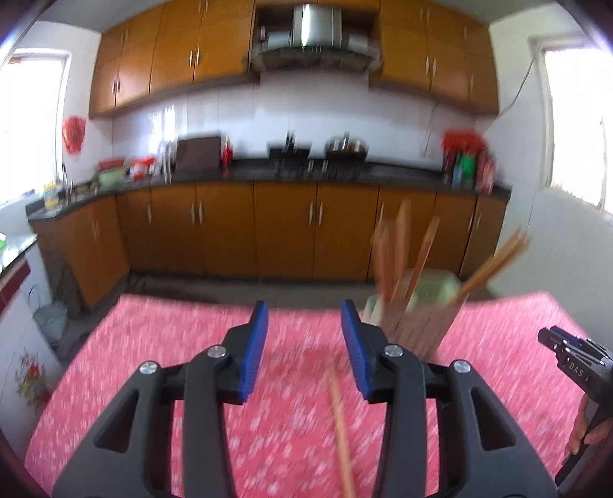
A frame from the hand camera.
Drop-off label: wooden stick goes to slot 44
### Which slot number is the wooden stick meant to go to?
Slot 44

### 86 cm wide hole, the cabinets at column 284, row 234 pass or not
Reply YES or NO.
YES

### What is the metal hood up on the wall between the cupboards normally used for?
Drawing away cooking smoke and steam

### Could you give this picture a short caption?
A two-fingered gripper reaches over a table in a kitchen with brown cabinets.

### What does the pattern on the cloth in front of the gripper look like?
It is pinkish-red with a repeating pattern of small pale markings.

